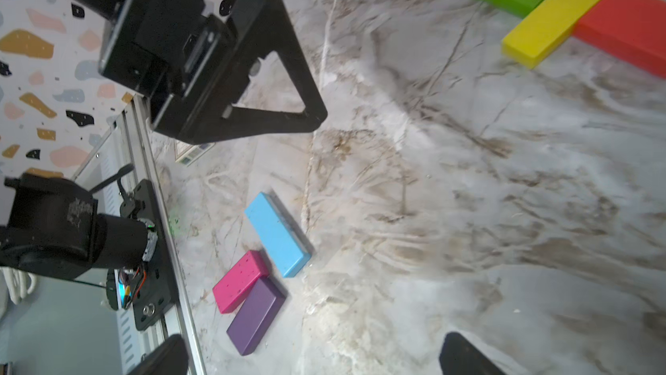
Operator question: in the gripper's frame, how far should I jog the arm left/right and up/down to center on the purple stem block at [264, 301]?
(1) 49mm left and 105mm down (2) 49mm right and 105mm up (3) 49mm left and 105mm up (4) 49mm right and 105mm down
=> 1
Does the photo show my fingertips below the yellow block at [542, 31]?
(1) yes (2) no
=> 1
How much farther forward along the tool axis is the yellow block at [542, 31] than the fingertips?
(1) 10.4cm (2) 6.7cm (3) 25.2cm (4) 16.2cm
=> 4
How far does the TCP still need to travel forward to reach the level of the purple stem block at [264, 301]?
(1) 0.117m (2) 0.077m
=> 1
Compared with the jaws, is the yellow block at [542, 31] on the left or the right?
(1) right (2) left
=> 1
